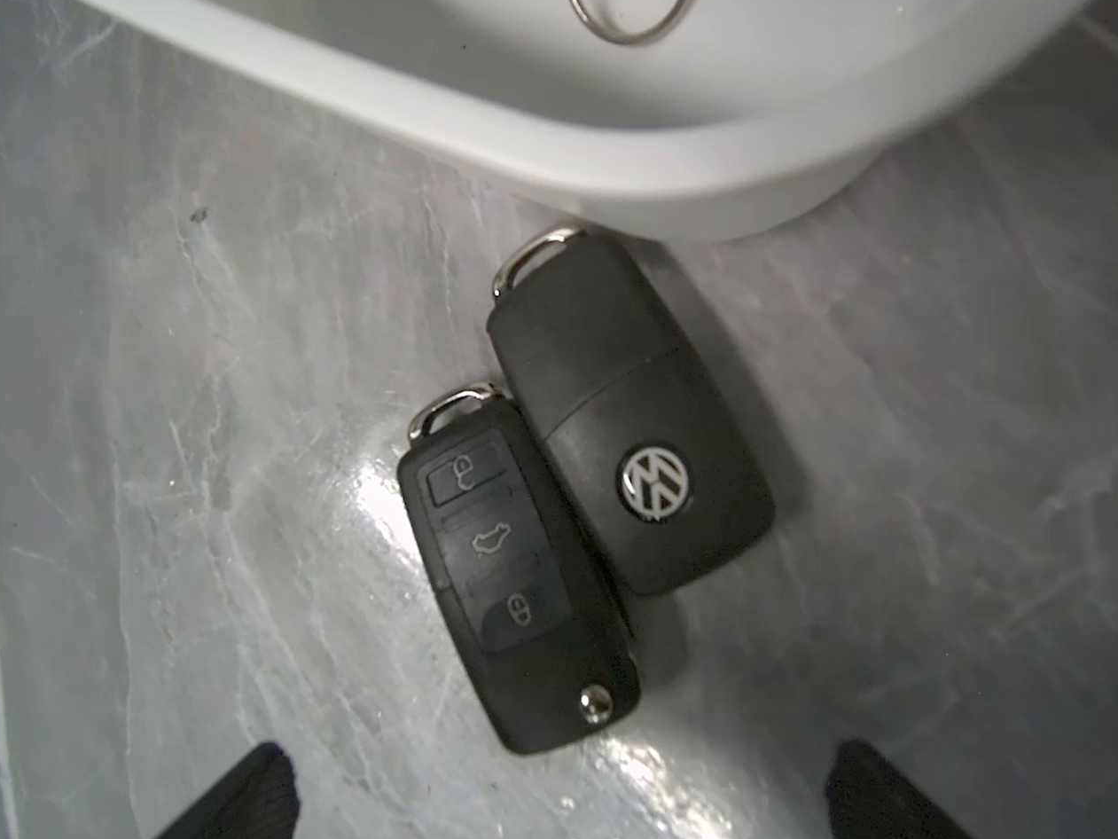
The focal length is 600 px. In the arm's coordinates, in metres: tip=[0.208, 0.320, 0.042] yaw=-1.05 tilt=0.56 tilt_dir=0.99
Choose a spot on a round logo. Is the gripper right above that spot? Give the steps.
Round logo: pixel (655, 483)
Going straight down, the gripper lands at: (564, 728)
Gap right in the image ≈ 0.017 m
Gap up in the image ≈ 0.044 m
Image right, in the arm's axes = (cos(yaw), sin(yaw)) = (cos(-1.05), sin(-1.05)) = (0.498, -0.867)
Image up, in the arm's axes = (-sin(yaw), cos(yaw)) = (0.867, 0.498)
Move = gap right × image right + gap up × image up = 0.017 × (0.498, -0.867) + 0.044 × (0.867, 0.498) = (0.047, 0.007) m
New position = tip + move = (0.208, 0.320) + (0.047, 0.007) = (0.255, 0.327) m
Distance to move = √(0.047² + 0.007²) = 0.048 m
Lined up (within 0.02 m)? 0.048 ≥ 0.02, so no
